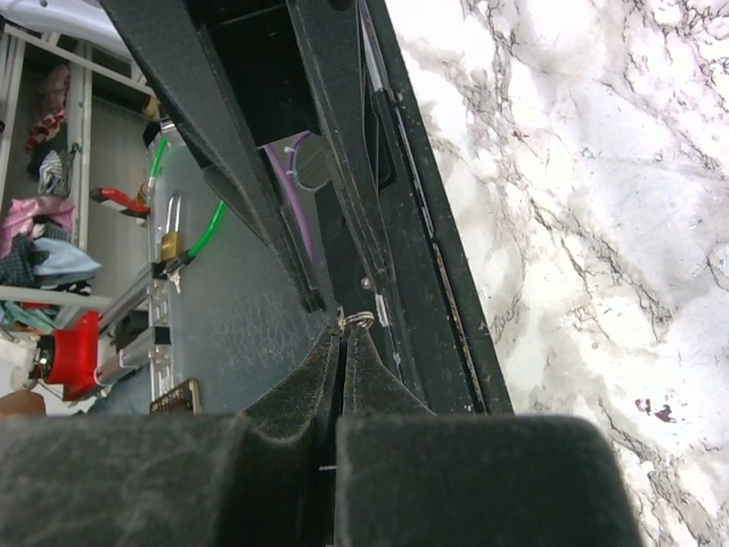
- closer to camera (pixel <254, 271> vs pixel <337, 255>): pixel <337, 255>
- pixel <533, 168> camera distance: 34.3 centimetres
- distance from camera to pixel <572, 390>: 30.1 centimetres
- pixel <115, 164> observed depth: 246.1 centimetres
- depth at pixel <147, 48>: 11.1 centimetres
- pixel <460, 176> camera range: 38.9 centimetres
